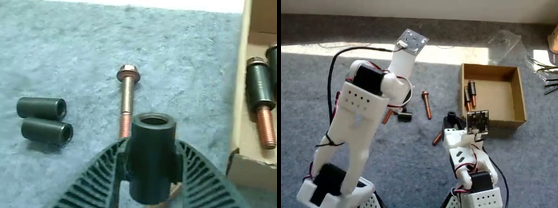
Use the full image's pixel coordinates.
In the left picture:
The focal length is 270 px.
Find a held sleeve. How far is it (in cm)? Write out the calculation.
Location: (153, 130)
Opposite edges: (147, 113), (157, 203)
Apparent size = √((157 - 147)² + (203 - 113)²) = 91 px
True size ≈ 3.9 cm
Distance = focal length × true size / apparent size = 270 × 3.9 / 91 = 11.6 cm
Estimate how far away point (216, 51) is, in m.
0.256
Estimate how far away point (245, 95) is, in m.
0.221
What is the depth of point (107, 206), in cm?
8.5
